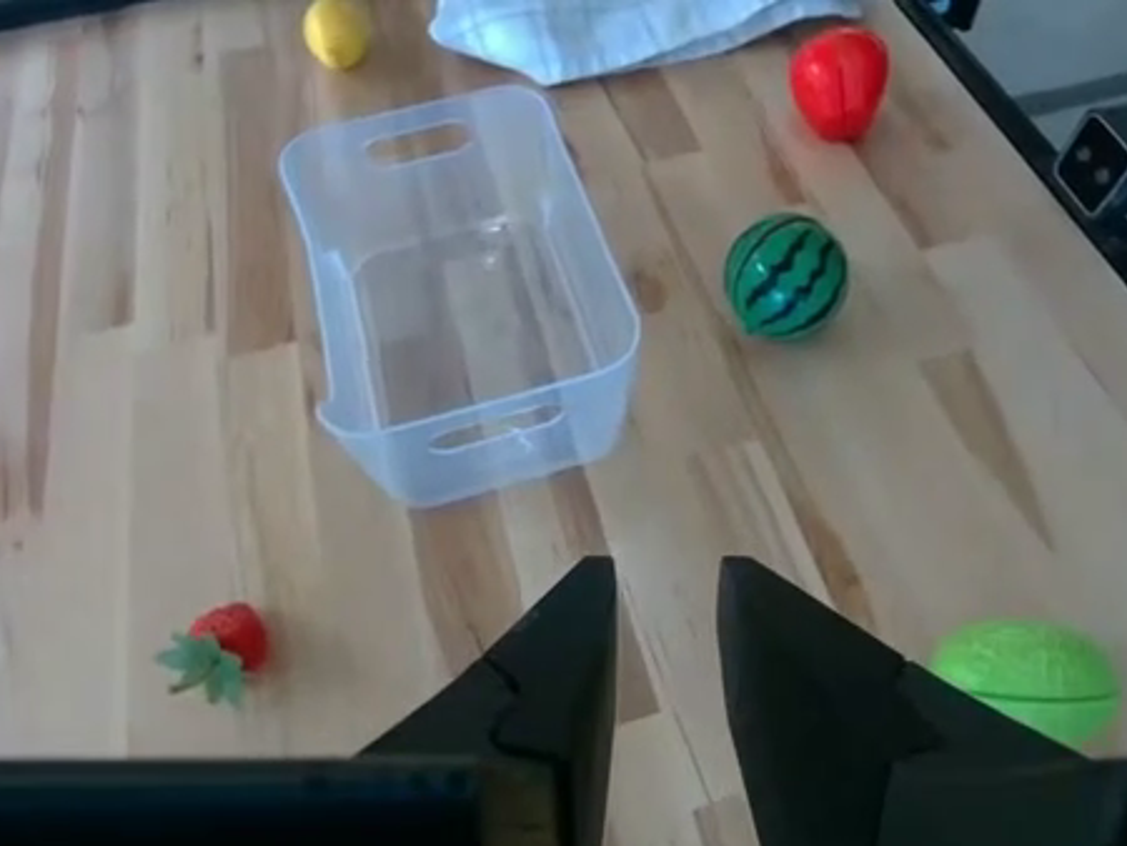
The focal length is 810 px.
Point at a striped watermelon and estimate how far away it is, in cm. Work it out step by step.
Pixel: (787, 259)
Opposite edges: (785, 214), (785, 339)
Size in pixels = 339 − 214 = 125 px
Real size ≈ 6.2 cm
Distance from the camera = focal length × real size ÷ size in pixels = 810 × 6.2 ÷ 125 = 40.2 cm
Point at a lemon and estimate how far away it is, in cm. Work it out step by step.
Pixel: (331, 46)
Opposite edges: (306, 35), (369, 35)
Size in pixels = 369 − 306 = 63 px
Real size ≈ 4.2 cm
Distance from the camera = focal length × real size ÷ size in pixels = 810 × 4.2 ÷ 63 = 54.0 cm
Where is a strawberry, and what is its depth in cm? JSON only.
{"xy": [219, 652], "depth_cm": 33.1}
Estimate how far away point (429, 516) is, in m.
0.391
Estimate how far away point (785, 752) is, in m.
0.079
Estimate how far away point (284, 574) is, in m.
0.380
